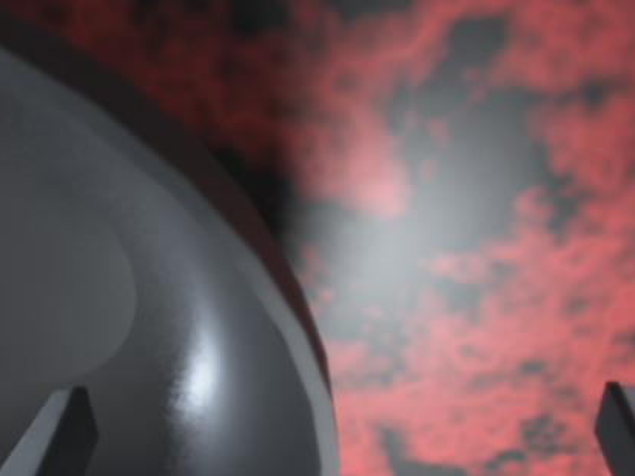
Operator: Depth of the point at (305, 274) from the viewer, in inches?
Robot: 6.5
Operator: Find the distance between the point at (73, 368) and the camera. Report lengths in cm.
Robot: 17.8
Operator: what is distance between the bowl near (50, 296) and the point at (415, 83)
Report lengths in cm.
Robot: 9.4
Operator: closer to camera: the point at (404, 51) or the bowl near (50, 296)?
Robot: point at (404, 51)
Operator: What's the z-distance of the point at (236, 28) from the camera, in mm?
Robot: 137
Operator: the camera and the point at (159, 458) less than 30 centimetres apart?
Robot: Yes
